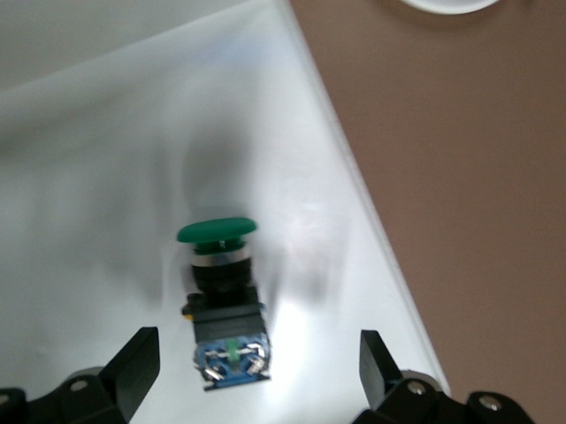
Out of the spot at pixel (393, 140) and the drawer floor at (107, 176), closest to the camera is the drawer floor at (107, 176).
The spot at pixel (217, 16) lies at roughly 0.204 meters from the camera.
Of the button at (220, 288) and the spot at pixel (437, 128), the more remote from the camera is the spot at pixel (437, 128).
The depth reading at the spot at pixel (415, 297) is 0.271 meters.
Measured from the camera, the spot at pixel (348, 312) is 0.219 meters away.
